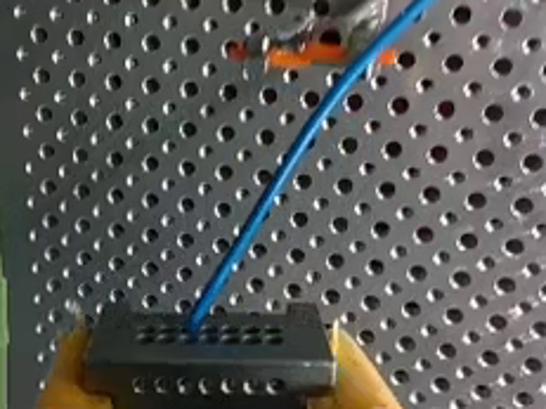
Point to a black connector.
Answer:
(204, 360)

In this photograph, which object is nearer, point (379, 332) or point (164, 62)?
point (164, 62)

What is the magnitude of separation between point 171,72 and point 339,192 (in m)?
0.101

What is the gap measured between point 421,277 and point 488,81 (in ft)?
0.323

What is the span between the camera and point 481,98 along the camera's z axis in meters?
0.329

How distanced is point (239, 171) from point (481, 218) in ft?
0.383

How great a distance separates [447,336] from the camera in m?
0.367

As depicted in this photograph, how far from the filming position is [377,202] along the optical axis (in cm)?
35.3

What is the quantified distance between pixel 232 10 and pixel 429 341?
19.1cm

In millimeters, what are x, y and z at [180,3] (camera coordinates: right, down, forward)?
(-44, -94, 340)

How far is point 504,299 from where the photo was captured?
1.168 ft

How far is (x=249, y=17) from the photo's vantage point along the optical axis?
33.6cm

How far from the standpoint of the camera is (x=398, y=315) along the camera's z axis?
369 millimetres

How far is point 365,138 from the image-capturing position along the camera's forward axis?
34.4 centimetres

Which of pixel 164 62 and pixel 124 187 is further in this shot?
pixel 124 187

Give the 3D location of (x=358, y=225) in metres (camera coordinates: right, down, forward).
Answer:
(0.042, 0.011, 0.358)

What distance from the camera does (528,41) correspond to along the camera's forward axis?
1.057 feet

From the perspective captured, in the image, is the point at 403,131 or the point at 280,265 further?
the point at 280,265
